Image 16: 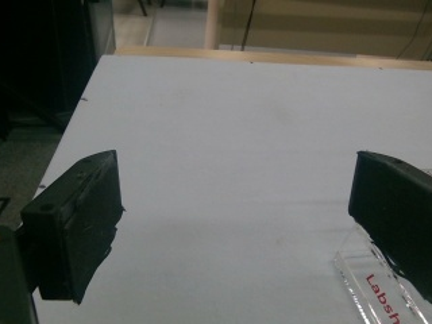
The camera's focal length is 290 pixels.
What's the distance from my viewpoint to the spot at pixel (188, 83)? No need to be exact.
That's 34 cm.
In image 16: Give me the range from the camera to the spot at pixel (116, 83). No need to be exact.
Around 32 cm.
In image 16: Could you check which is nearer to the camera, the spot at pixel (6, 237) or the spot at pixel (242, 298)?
The spot at pixel (6, 237) is in front.
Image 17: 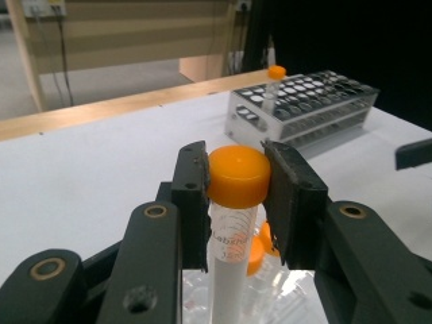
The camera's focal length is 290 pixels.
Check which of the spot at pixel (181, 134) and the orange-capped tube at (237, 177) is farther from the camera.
The spot at pixel (181, 134) is further away.
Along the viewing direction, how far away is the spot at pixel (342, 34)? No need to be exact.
125 cm from the camera.
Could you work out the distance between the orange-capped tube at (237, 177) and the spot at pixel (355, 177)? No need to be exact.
~38 cm
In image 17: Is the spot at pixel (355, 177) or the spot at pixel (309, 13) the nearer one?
It looks like the spot at pixel (355, 177) is nearer.
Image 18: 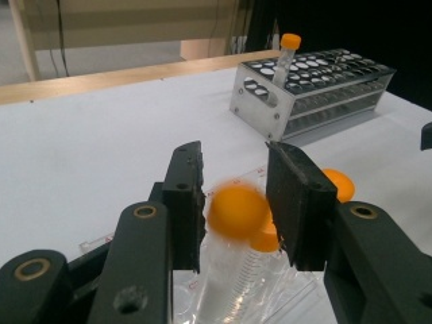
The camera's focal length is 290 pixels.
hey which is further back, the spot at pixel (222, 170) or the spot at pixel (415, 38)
The spot at pixel (415, 38) is further away.
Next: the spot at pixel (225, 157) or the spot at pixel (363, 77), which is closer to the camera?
The spot at pixel (225, 157) is in front.
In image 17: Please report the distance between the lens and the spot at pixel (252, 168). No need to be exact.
About 10 cm from the camera.
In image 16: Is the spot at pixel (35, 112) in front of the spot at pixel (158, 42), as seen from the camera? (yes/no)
yes
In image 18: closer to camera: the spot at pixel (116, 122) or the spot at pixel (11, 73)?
The spot at pixel (116, 122) is nearer.
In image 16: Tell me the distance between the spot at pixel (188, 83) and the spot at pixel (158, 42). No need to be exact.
Best guess: 237 cm.
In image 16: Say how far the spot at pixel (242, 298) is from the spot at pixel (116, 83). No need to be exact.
27 cm
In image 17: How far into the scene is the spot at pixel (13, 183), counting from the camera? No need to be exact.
It's about 33 cm away.
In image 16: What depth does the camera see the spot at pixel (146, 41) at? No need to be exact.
I'd say 248 cm.
